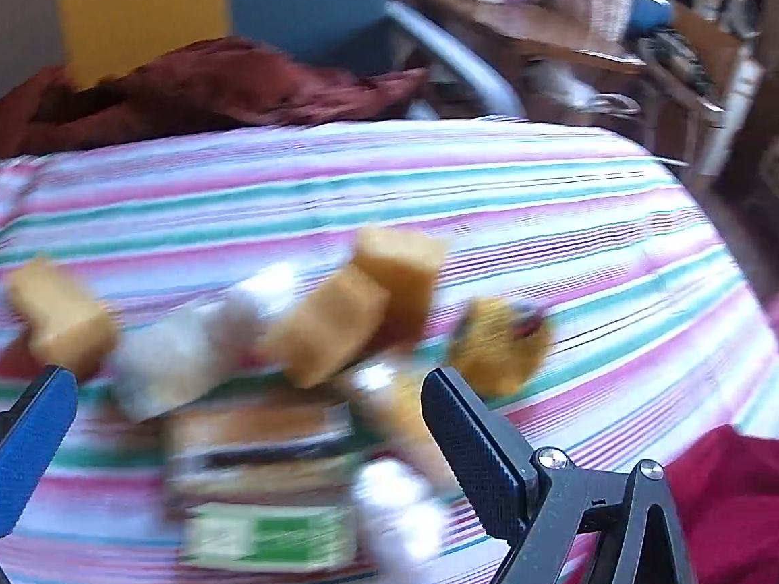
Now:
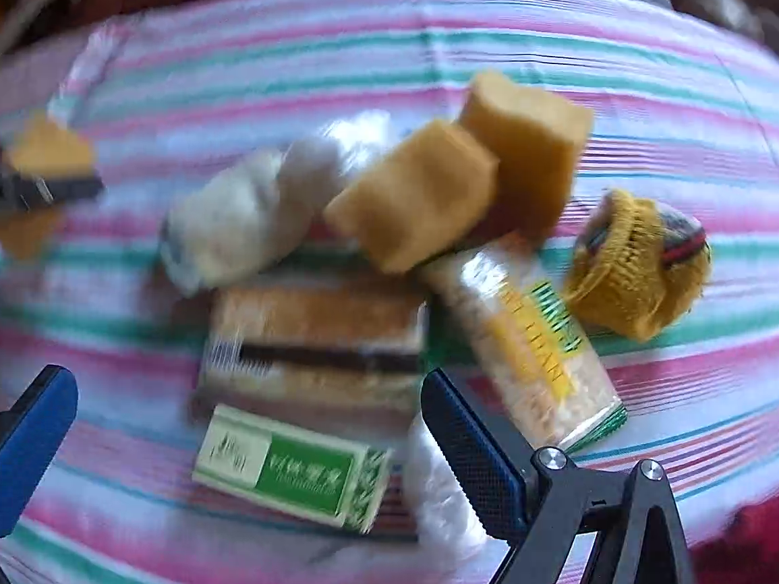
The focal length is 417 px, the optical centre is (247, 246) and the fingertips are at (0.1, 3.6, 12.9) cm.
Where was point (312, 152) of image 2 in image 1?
[243, 300]
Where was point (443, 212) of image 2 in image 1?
[349, 335]
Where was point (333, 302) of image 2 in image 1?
[269, 413]
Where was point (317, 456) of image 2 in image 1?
[285, 523]
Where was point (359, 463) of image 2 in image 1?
[317, 522]
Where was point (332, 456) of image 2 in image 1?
[297, 521]
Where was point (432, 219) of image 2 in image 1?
[341, 341]
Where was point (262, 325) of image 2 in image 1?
[213, 438]
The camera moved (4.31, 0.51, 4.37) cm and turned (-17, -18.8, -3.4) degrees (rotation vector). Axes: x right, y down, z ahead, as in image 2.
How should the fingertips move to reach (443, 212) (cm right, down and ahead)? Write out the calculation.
Same point in image 1: (349, 335)
Lens distortion: too large to triangulate
Depth ≈ 14.0 cm
Right of the camera ≈ 7.2 cm
Down from the camera ≈ -1.3 cm
Offset = (right, down, depth) − fingertips = (7.2, -1.3, 14.0) − (0.1, 3.6, 12.9) = (7.1, -4.9, 1.1) cm
Between the fingers? no
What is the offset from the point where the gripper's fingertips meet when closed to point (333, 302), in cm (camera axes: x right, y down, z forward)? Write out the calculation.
Same point in image 1: (269, 413)
Lens distortion: small
Without the rotation = (269, 413) rotated by (17, 18.8, 3.4) degrees = (401, 292)
Parallax in x = 401 − 333 = 68 px
Pixels from centre = 401 − 247 = 154 px
Depth = (focal length × move right − pixels from centre × move ahead) ÷ parallax = (417 × 4.31 − 154 × 4.37) ÷ 68 = (1797.27 − 672.98) ÷ 68 = 1124.29 ÷ 68 = 16.5 cm
Right of the camera = (x − centre x) × depth ÷ focal length = (333 − 247) × 16.5 ÷ 417 = 3.4 cm
Down from the camera = (y − centre y) × depth ÷ focal length = (302 − 246) × 16.5 ÷ 417 = 2.2 cm
Offset = (right, down, depth) − fingertips = (3.4, 2.2, 16.5) − (0.1, 3.6, 12.9) = (3.3, -1.4, 3.6) cm
Between the fingers? no
